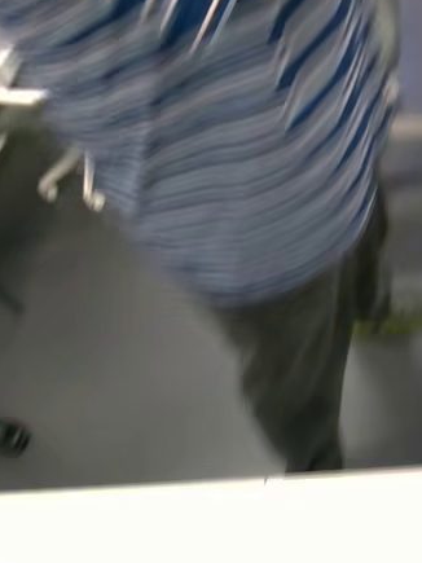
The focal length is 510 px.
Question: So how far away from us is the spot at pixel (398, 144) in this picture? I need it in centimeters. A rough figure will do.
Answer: Estimated at 186 centimeters.

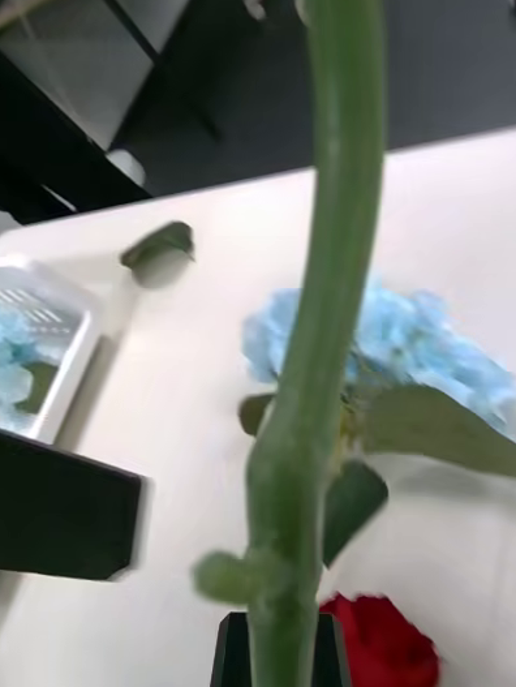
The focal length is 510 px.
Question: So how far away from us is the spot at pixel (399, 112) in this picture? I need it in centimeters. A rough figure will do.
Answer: Estimated at 160 centimeters.

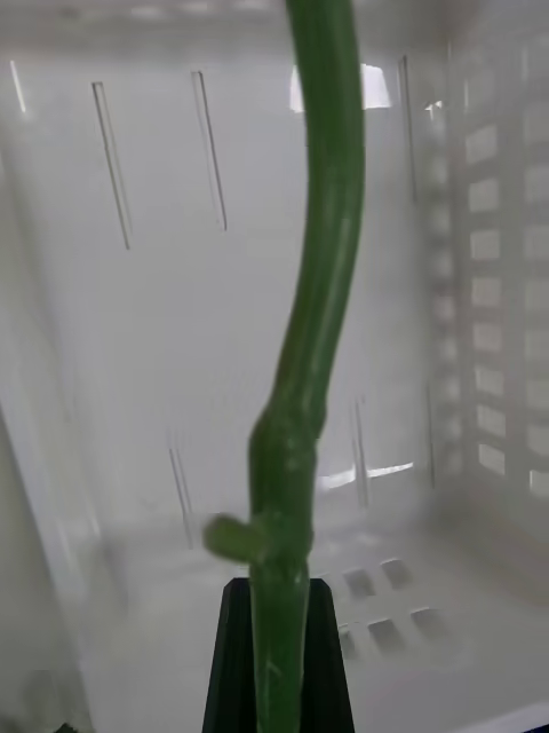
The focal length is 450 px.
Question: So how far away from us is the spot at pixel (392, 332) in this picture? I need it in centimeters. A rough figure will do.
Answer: Estimated at 26 centimeters.

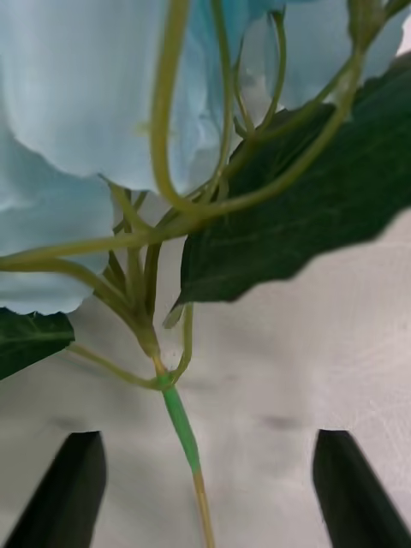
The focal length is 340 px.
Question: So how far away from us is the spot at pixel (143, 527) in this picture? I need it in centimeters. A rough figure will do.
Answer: Estimated at 12 centimeters.

